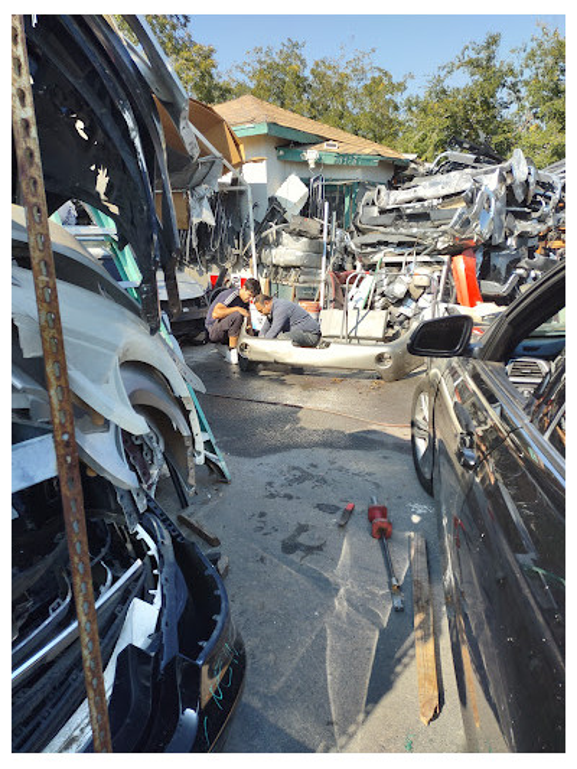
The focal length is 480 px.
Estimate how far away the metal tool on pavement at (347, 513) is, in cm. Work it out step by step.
Endpoints: (352, 502), (340, 527)
Physical size ≈ 18.7 cm
Size in the image = √((352 − 340)² + (527 − 502)²) = 28 px
Distance from the camera = focal length × physical size / size in the image = 480 × 18.7 / 28 = 320.6 cm
